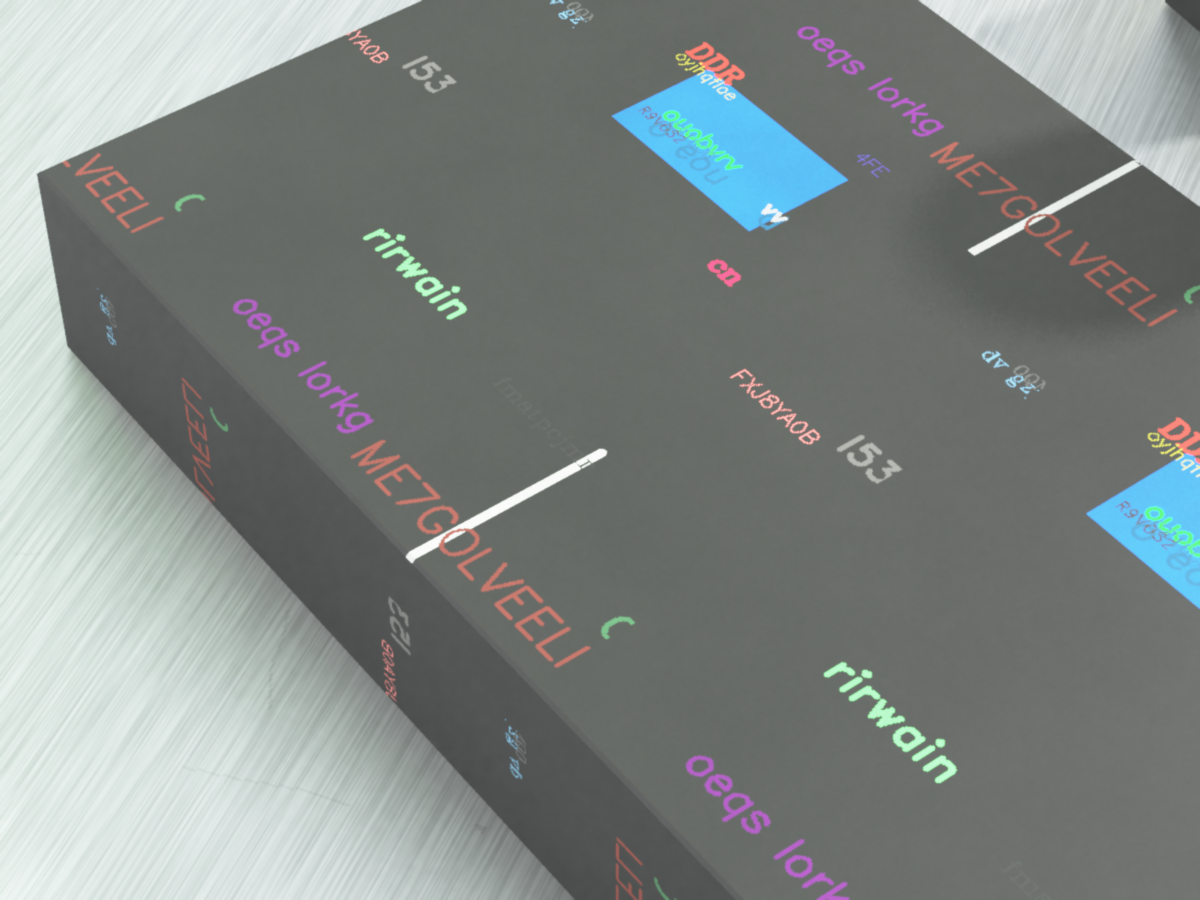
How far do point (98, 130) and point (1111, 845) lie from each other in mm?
346

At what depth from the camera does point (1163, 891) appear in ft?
1.736

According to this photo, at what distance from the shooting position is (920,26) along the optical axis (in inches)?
27.60

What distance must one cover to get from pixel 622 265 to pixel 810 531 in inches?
3.36

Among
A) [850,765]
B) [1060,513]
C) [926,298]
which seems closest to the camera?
[850,765]

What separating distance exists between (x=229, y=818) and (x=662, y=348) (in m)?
0.130

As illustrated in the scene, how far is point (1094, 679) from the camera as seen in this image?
563mm

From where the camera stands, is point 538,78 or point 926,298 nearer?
point 926,298

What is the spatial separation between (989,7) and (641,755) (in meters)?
0.313

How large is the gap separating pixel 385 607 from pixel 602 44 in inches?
6.28

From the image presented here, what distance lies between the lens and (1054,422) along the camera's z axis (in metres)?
0.610

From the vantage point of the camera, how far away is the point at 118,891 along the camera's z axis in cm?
59.6

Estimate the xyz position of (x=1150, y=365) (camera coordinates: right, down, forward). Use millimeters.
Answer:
(113, -17, 622)

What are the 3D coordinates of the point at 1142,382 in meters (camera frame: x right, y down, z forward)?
(0.111, -0.014, 0.618)

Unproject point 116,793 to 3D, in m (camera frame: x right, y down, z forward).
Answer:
(-0.098, 0.070, 0.613)

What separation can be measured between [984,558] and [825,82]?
148 mm

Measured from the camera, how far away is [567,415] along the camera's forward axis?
0.612 m

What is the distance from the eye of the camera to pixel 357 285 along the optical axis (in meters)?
0.639

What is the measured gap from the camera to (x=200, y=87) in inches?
30.40

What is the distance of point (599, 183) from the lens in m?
0.662

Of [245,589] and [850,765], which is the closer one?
[850,765]

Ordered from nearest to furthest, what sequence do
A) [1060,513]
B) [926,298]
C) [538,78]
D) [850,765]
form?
[850,765], [1060,513], [926,298], [538,78]

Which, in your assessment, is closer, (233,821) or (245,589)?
(233,821)
